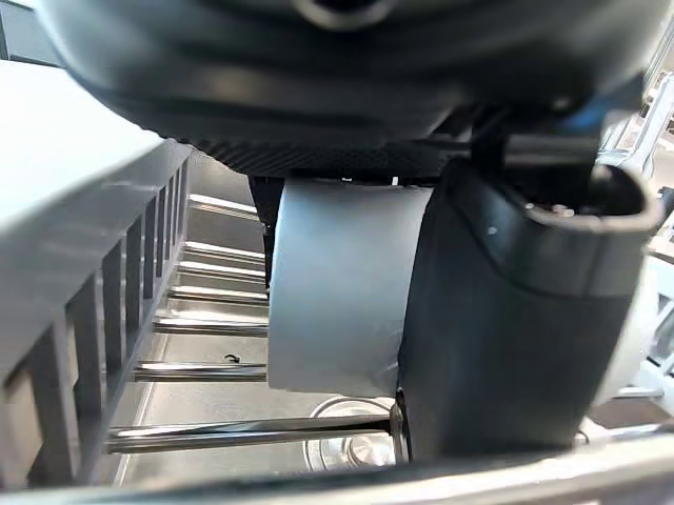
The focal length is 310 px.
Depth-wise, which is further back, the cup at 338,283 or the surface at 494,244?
cup at 338,283
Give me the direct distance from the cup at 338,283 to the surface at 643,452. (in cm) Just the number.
6.7
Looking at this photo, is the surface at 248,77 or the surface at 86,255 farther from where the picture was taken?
surface at 86,255
